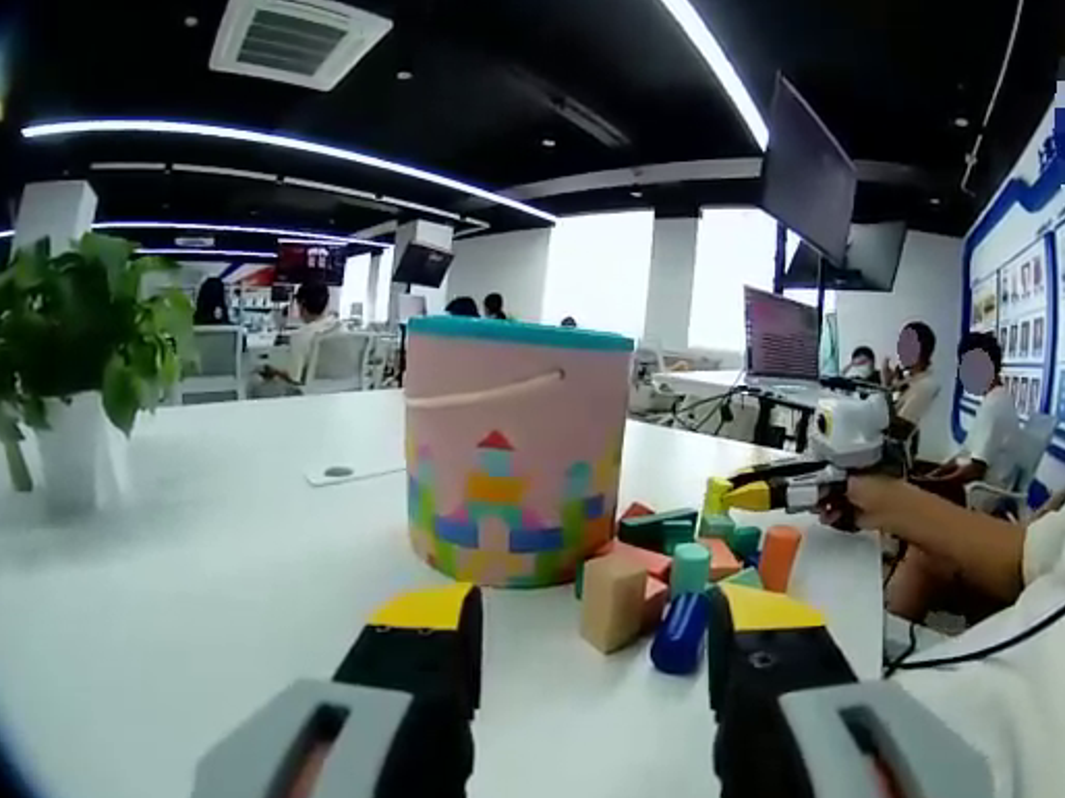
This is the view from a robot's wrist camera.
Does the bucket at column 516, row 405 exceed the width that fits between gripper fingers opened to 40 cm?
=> No
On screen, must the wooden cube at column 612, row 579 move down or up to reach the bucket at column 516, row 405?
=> Up
